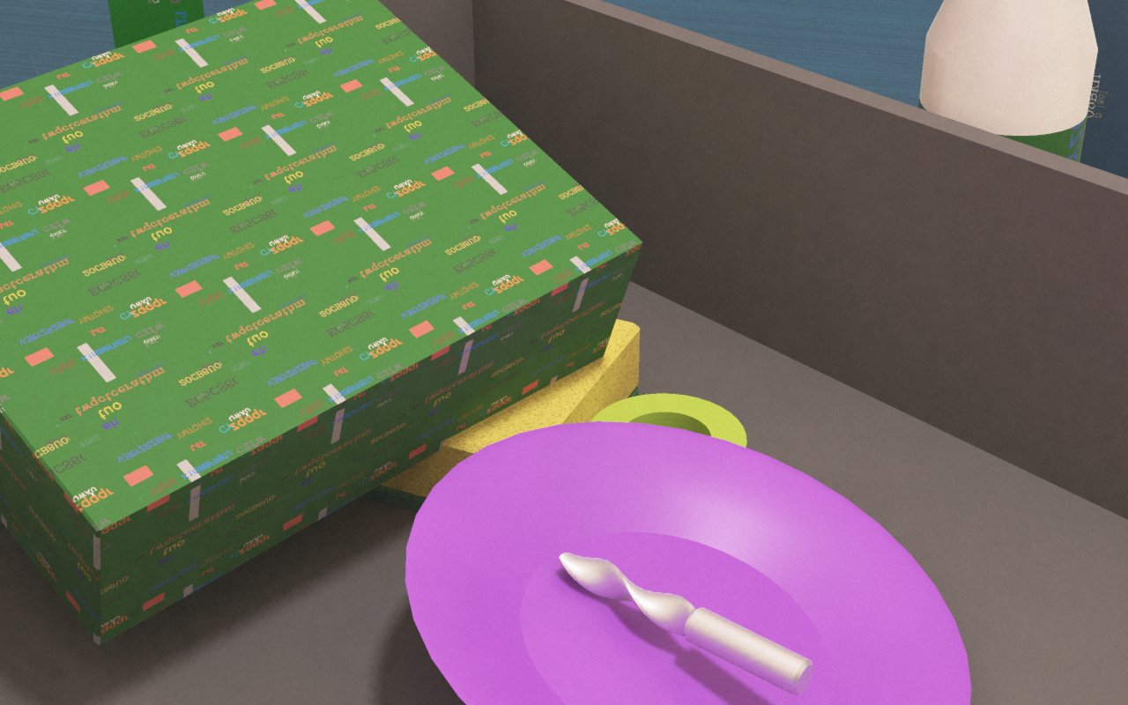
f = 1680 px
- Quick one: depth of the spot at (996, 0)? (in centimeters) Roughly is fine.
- approx. 58 centimeters
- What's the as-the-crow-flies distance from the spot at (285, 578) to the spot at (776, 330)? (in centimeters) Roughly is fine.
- approx. 23 centimeters
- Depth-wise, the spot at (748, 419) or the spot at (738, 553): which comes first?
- the spot at (738, 553)
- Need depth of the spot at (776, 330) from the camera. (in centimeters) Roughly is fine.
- approx. 68 centimeters
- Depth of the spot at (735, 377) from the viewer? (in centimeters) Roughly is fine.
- approx. 66 centimeters
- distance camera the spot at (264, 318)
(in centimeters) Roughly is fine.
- approx. 51 centimeters
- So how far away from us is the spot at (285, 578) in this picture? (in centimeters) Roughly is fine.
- approx. 56 centimeters
